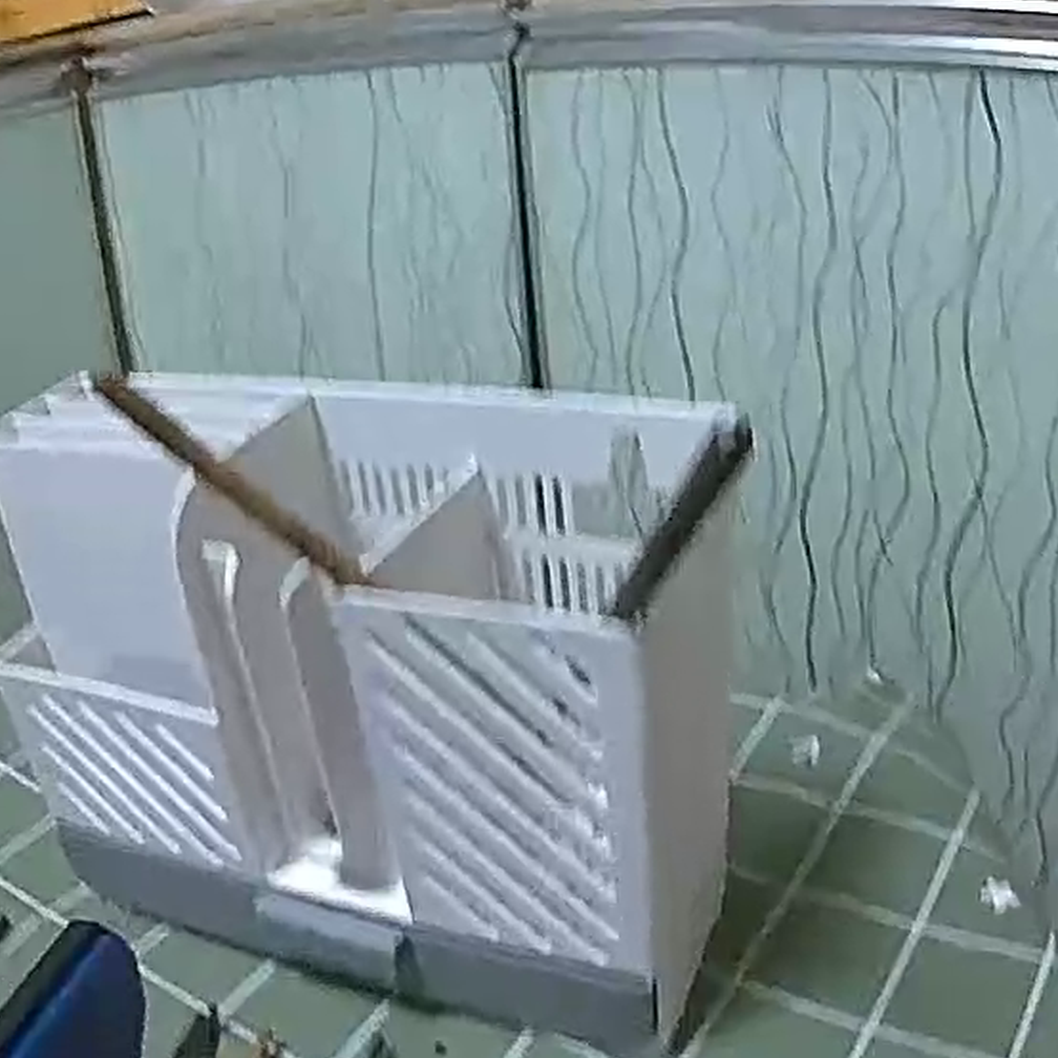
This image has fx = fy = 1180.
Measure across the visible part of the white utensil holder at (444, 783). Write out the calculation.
Actual size ≈ 18.6 cm
Opposite edges: (339, 974), (366, 384)
Apparent size = sqrt((366 - 339)^2 + (974 - 384)^2) = 591 px
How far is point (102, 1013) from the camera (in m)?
0.098
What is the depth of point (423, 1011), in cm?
37.1
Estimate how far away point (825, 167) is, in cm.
59.6
